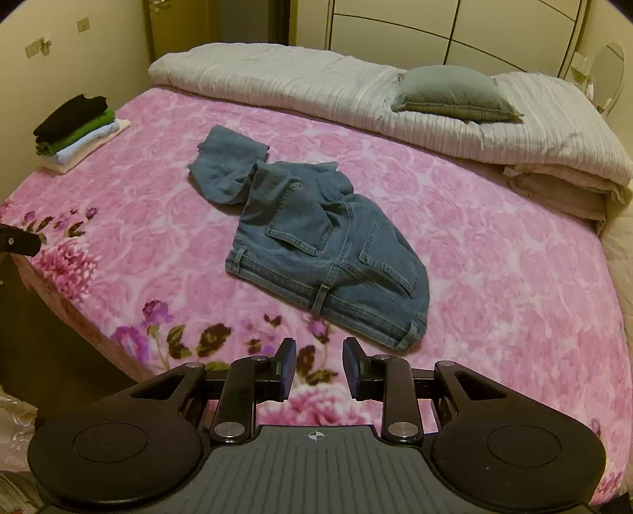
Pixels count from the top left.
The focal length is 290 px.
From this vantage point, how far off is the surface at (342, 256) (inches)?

Approximately 18.1 in

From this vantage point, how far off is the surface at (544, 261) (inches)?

Approximately 22.2 in

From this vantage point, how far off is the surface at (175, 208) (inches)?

Approximately 23.1 in

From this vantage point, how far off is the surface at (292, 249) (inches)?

Approximately 19.6 in

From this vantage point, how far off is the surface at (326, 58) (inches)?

Approximately 39.9 in

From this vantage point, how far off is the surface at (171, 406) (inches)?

Approximately 2.5 in

